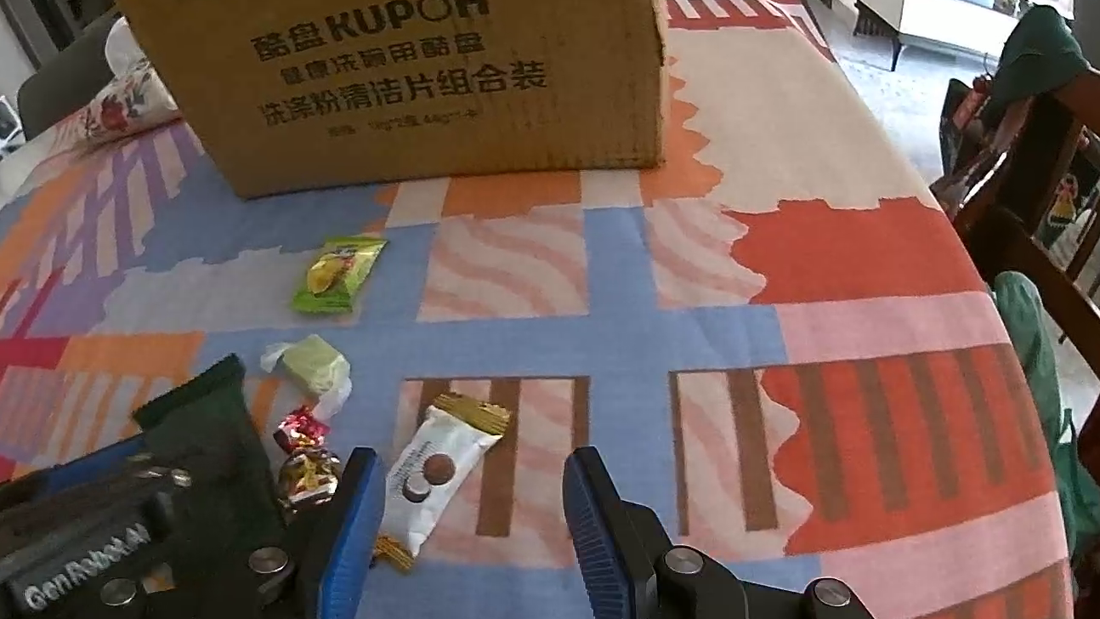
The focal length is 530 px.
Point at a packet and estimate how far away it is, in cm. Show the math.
Location: (462, 426)
Opposite edges: (400, 454), (455, 492)
Apparent size = sqrt((455 - 400)**2 + (492 - 454)**2) = 67 px
Physical size ~ 2.0 cm
Distance from the camera = focal length * physical size / apparent size = 530 * 2.0 / 67 = 15.8 cm
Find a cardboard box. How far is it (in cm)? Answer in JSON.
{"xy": [452, 4], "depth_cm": 16.6}
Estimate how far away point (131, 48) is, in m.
0.410
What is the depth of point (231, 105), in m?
0.220
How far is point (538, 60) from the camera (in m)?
0.181
